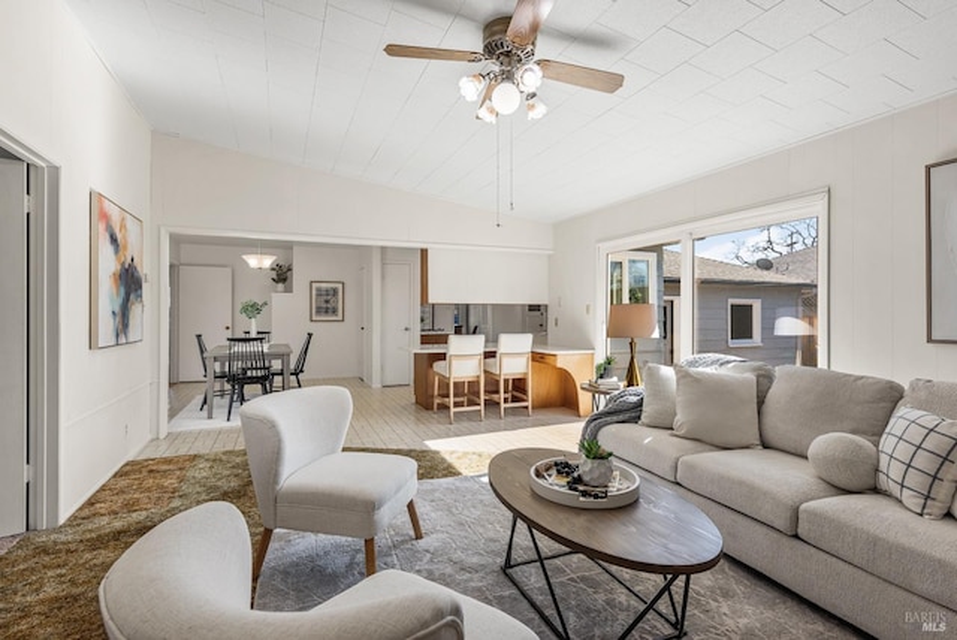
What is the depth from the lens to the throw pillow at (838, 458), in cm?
212.5
